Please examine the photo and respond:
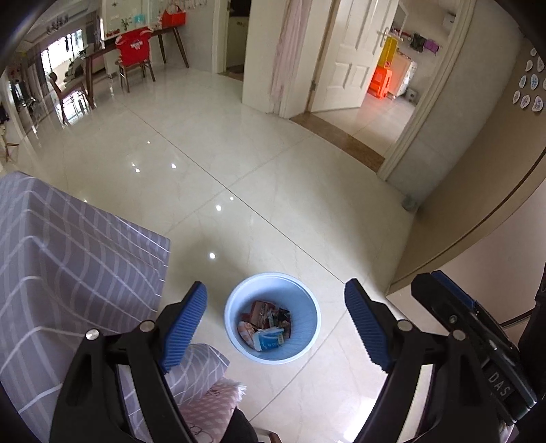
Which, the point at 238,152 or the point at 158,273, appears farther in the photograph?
the point at 238,152

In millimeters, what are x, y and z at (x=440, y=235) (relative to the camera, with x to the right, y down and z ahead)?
(633, 29, 622)

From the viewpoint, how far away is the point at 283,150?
3.969 feet

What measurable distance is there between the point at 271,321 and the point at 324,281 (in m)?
0.278

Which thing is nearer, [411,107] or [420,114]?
[420,114]

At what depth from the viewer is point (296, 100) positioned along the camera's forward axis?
136.0 centimetres

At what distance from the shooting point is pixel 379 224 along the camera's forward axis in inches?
40.02

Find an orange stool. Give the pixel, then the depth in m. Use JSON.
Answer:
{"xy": [382, 82], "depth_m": 2.070}

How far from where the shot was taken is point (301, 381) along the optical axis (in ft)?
1.972

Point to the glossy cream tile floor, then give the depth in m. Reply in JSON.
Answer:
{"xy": [239, 153], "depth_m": 1.145}

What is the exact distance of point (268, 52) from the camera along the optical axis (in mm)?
1030

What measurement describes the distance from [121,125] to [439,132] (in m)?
2.189

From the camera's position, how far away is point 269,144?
1226 mm

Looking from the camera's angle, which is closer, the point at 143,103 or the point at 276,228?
the point at 276,228

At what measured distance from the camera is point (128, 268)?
0.258 meters

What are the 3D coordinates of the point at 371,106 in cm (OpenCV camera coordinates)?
(113.4, -141.5, 196.8)

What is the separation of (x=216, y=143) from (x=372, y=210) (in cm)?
98.8

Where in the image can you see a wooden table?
(102, 51)

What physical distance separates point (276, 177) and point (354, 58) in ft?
4.357

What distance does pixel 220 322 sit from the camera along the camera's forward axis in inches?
26.73
